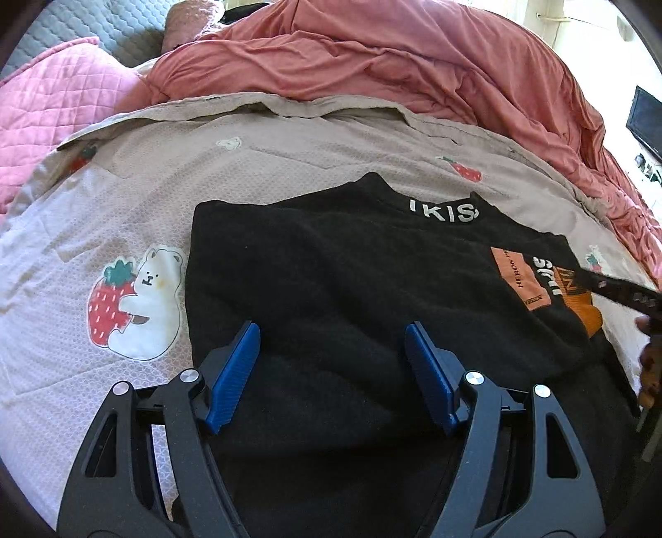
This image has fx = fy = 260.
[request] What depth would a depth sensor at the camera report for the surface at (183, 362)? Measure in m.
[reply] 0.116 metres
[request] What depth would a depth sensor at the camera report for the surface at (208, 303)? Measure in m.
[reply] 0.122 metres
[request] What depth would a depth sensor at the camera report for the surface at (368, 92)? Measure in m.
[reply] 0.391 metres
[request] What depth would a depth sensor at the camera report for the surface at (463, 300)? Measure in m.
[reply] 0.143 metres
